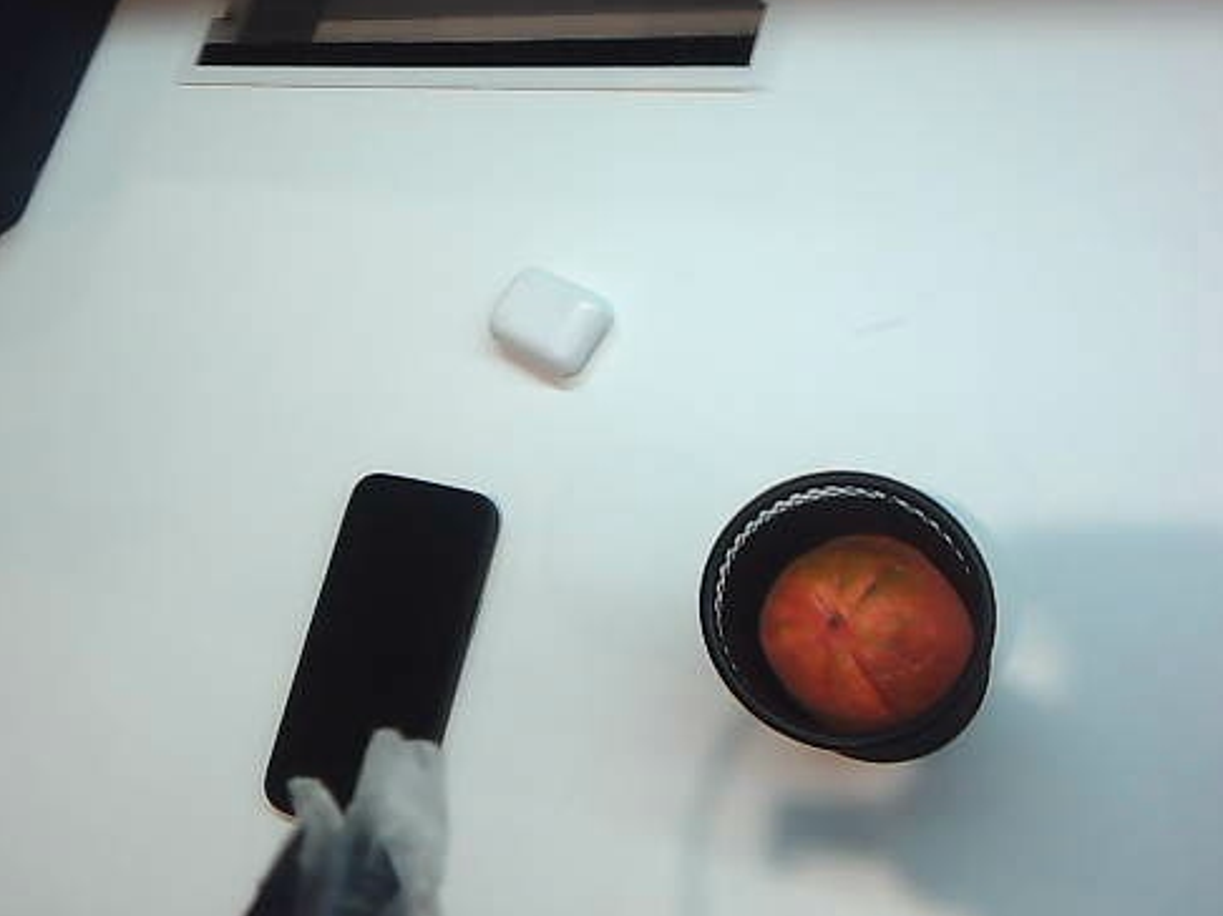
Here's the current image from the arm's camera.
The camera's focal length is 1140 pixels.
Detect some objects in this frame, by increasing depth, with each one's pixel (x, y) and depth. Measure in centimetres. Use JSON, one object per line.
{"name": "black bowl", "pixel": [791, 517], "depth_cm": 40.4}
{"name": "black smartphone", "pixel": [393, 617], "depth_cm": 53.9}

